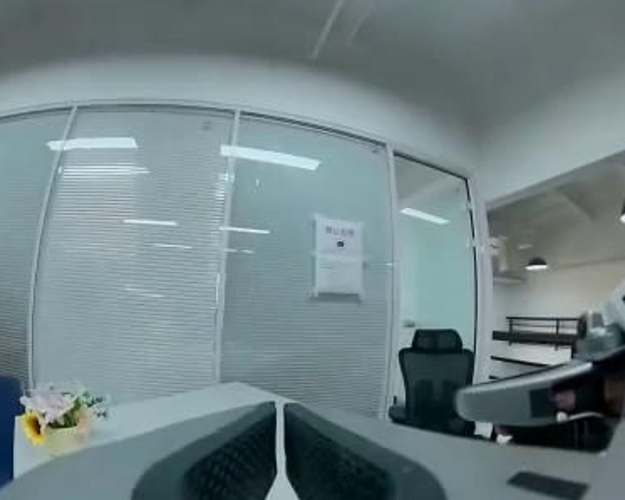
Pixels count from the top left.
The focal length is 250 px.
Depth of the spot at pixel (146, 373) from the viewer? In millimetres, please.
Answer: 1099 mm
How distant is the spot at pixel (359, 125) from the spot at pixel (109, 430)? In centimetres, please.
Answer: 230.7 cm
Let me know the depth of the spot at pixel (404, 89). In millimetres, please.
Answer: 2192 mm
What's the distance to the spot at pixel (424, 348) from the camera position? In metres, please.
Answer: 1.721 m
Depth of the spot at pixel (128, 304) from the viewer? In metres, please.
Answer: 1.141 m
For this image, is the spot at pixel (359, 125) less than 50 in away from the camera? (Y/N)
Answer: N
